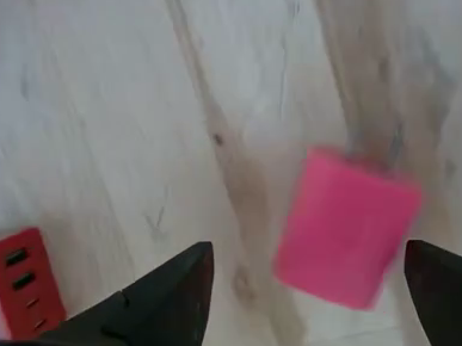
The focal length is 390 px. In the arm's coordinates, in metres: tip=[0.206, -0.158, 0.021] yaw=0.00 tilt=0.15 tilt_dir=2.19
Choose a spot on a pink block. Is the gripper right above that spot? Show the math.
Pink block: at (344, 226)
Where the gripper would land: (307, 239)
Gap right in the image ≈ 0.011 m
Gap up in the image ≈ 0.004 m
Image right, in the arm's axes = (cos(yaw), sin(yaw)) = (cos(0.00), sin(0.00)) = (1.000, 0.000)
Image up, in the arm's axes = (-sin(yaw), cos(yaw)) = (0.000, 1.000)
Move = gap right × image right + gap up × image up = 0.011 × (1.000, 0.000) + 0.004 × (0.000, 1.000) = (0.011, 0.004) m
Goal = tip + move = (0.206, -0.158) + (0.011, 0.004) = (0.217, -0.154) m
Distance to move = √(0.011² + 0.004²) = 0.012 m
Lined up (within 0.02 m)? 0.012 < 0.02, so yes
